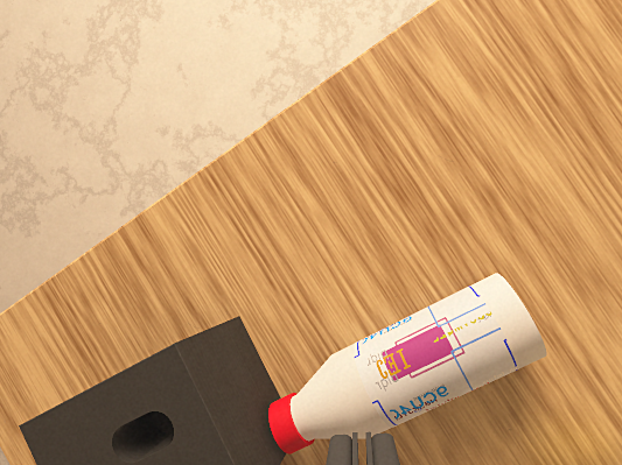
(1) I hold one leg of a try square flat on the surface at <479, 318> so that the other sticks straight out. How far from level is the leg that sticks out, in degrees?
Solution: 61 deg
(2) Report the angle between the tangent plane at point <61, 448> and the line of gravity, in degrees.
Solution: 90 deg
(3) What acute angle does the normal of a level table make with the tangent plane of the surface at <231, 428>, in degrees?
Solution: 0 deg
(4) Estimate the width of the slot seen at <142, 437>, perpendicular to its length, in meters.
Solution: 0.019 metres
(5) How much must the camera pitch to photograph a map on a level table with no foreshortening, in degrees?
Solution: 13 deg
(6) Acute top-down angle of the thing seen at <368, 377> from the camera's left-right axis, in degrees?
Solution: 28 deg
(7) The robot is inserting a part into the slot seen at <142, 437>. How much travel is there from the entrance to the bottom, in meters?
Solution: 0.031 metres
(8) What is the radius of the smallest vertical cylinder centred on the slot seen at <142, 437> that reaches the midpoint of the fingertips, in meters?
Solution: 0.113 metres
